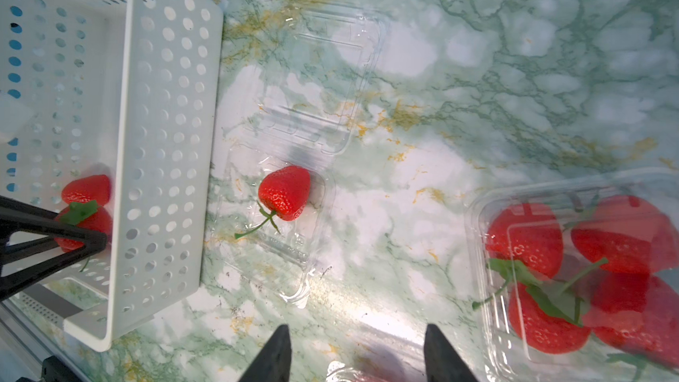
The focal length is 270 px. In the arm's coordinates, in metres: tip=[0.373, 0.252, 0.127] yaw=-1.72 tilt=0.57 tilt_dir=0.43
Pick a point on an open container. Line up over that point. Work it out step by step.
Open container: pixel (296, 281)
Where the gripper would land: (400, 260)
Error right in the picture ≈ -0.095 m
Error up in the picture ≈ -0.027 m
Picture right, in the arm's axes = (cos(yaw), sin(yaw)) = (cos(-1.72), sin(-1.72)) = (-0.149, -0.989)
Picture up, in the arm's axes = (-sin(yaw), cos(yaw)) = (0.989, -0.149)
Move = error right × picture right + error up × picture up = -0.095 × (-0.149, -0.989) + (-0.027) × (0.989, -0.149) = (-0.013, 0.098) m
Goal = tip + move = (0.373, 0.252) + (-0.013, 0.098) = (0.360, 0.350) m
Distance to move = √((-0.013)² + 0.098²) = 0.099 m
Lined up before moving (within 0.02 m)? 0.099 ≥ 0.02, so no
